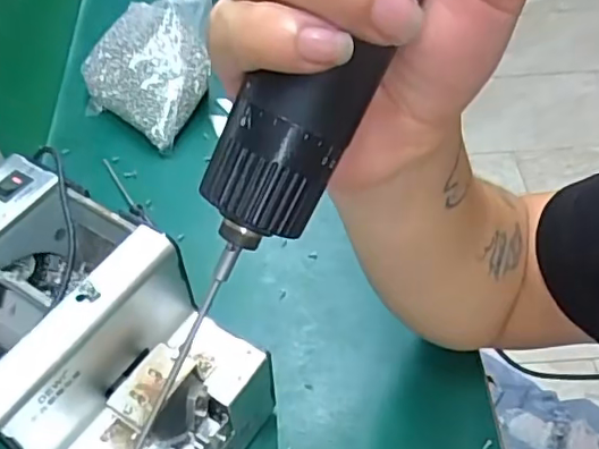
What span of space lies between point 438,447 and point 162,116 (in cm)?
36.5

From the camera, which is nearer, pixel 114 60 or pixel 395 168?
pixel 395 168

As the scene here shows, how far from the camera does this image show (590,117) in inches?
70.41

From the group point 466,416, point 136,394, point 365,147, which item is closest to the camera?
point 365,147

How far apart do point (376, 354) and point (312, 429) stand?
0.071 m

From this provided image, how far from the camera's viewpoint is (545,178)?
166.3 cm

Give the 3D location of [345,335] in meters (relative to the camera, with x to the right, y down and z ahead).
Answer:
(0.033, 0.080, 0.459)

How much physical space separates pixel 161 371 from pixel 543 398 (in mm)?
400

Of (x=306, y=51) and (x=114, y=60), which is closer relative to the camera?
(x=306, y=51)

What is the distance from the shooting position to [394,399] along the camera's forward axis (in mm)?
428

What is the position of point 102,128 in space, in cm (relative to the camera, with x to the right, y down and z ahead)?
(-18.7, -9.0, 61.6)

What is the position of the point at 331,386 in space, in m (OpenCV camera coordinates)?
(0.022, 0.111, 0.434)

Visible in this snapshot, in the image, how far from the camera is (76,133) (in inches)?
24.52

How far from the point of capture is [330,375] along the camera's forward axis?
0.439 meters

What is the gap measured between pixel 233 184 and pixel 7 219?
0.220m

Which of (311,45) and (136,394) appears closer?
(311,45)

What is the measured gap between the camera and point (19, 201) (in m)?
0.351

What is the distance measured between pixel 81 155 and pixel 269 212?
0.466 m

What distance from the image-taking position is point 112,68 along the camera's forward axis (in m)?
0.604

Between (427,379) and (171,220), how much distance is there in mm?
242

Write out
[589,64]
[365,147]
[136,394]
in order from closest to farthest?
1. [365,147]
2. [136,394]
3. [589,64]

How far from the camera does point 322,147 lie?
175mm

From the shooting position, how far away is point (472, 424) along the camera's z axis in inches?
16.32
